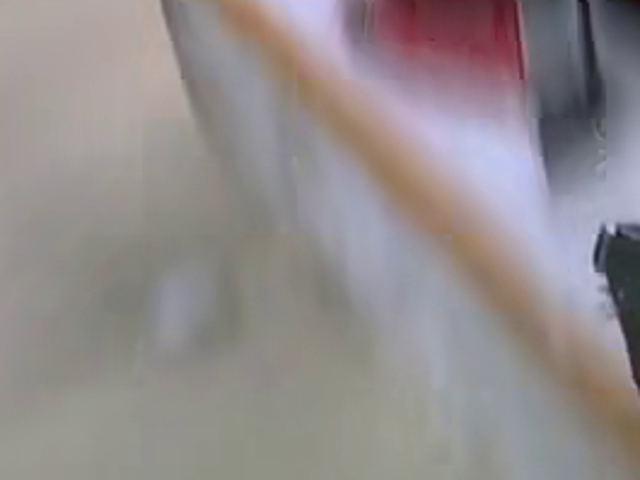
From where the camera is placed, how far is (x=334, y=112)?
0.205 m

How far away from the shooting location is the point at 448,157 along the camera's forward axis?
7.07 inches

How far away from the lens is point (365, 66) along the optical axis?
0.665ft

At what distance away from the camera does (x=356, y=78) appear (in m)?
0.200

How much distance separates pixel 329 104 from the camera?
0.205 m
